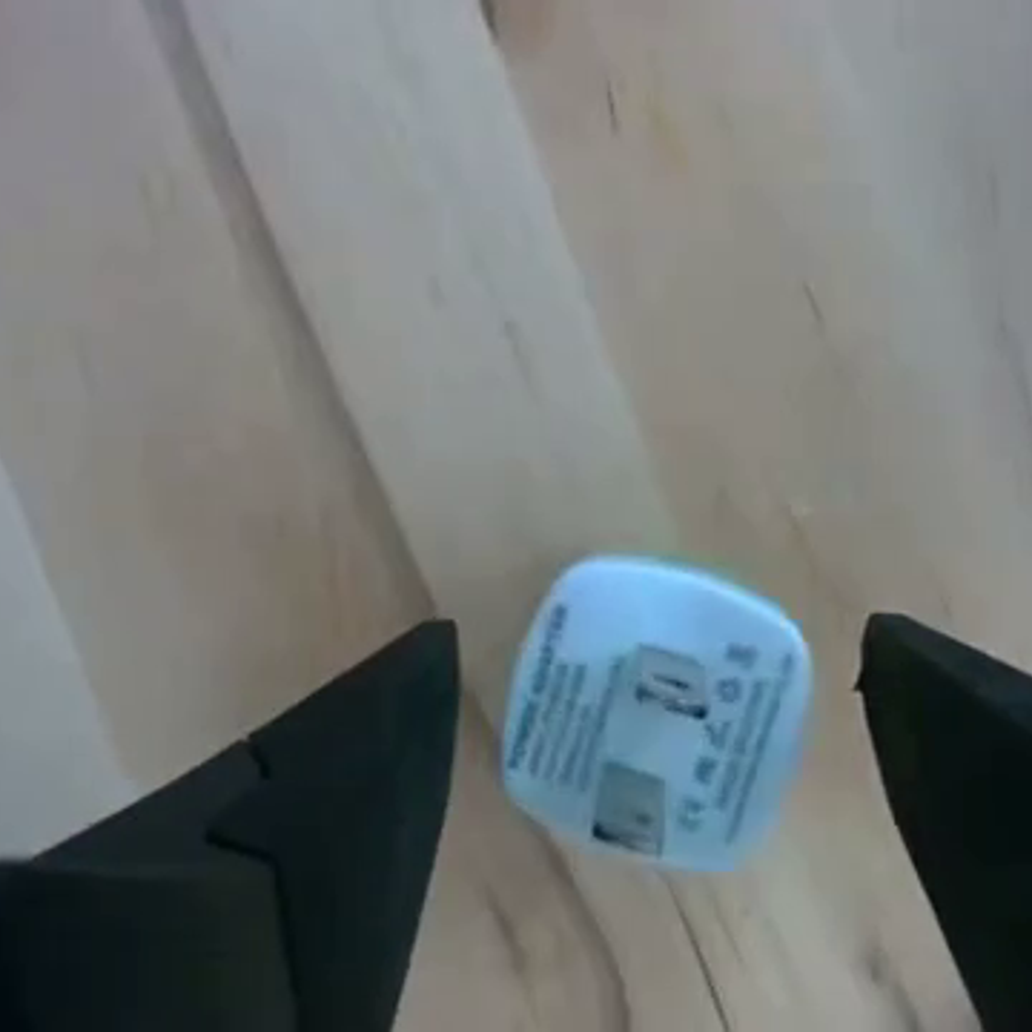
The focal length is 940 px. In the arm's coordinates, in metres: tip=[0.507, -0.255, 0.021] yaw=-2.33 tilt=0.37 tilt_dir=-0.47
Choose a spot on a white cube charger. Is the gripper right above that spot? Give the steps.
White cube charger: pixel (655, 715)
Going straight down, the gripper lands at: (682, 666)
Gap right in the picture: about -0.003 m
Gap up in the picture: about -0.006 m
Picture right, in the arm's axes = (cos(yaw), sin(yaw)) = (cos(-2.33), sin(-2.33)) = (-0.688, -0.725)
Picture up, in the arm's axes = (-sin(yaw), cos(yaw)) = (0.725, -0.688)
Move = gap right * picture right + gap up * picture up = -0.003 * (-0.688, -0.725) + (-0.006) * (0.725, -0.688) = (-0.002, 0.006) m
Goal = tip + move = (0.507, -0.255) + (-0.002, 0.006) = (0.505, -0.249) m
Length of the move = sqrt((-0.002)^2 + 0.006^2) = 0.006 m
Lined up (within 0.02 m)? 0.006 < 0.02, so yes
